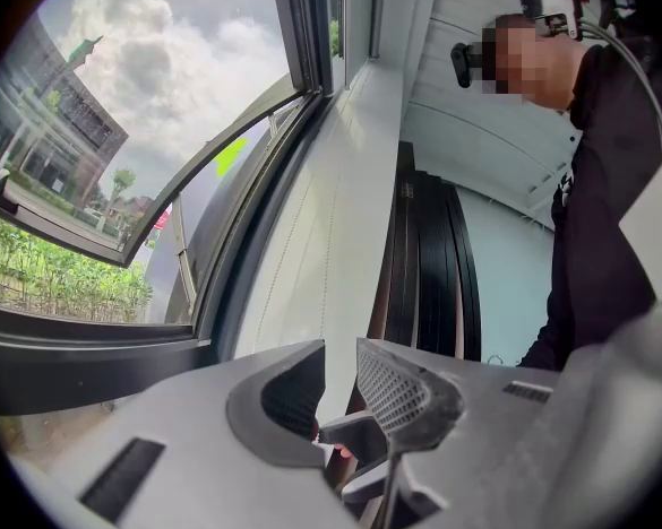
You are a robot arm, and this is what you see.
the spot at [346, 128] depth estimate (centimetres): 43.4
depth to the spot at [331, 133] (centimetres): 43.0
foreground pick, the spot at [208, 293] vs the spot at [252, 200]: spot at [208, 293]
